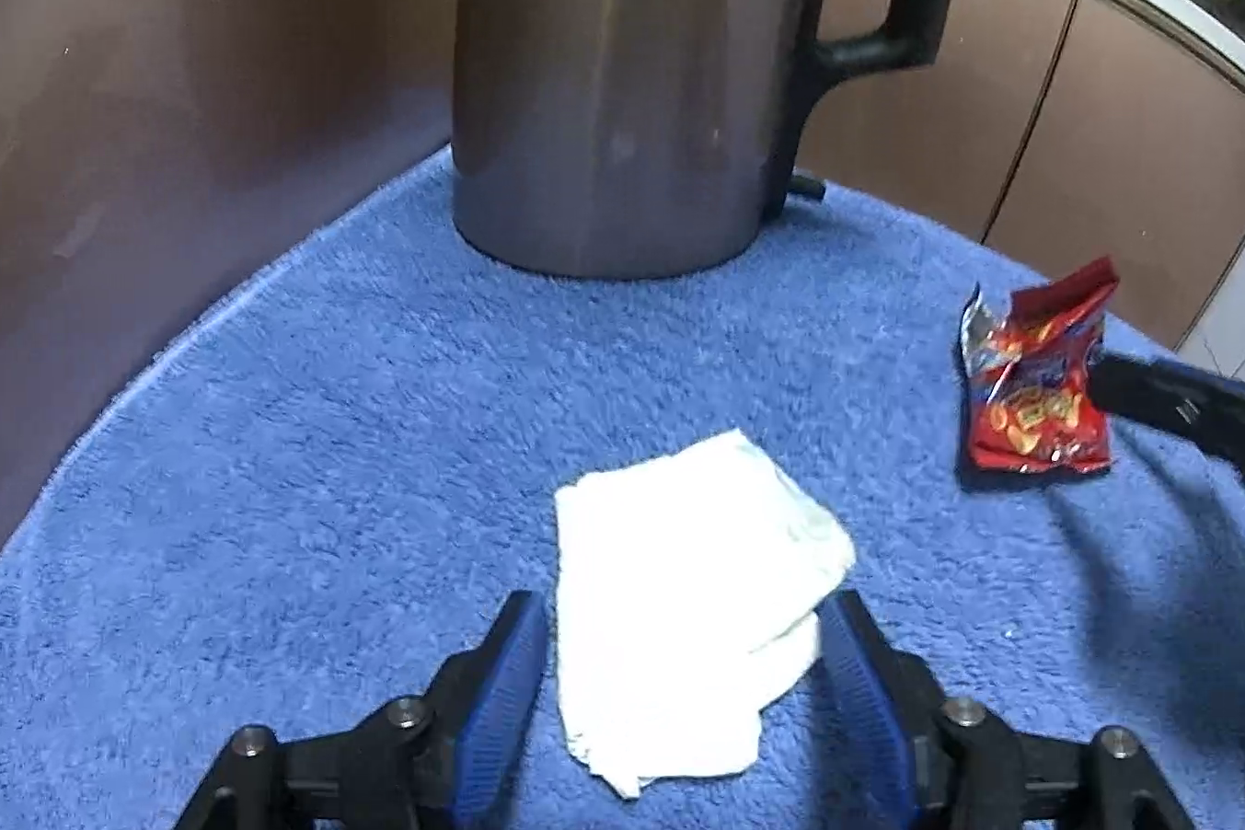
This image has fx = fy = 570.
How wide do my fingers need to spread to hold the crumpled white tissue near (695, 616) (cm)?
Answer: Around 6.6 cm, I'd say.
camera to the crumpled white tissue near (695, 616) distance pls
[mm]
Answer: It's about 117 mm away.
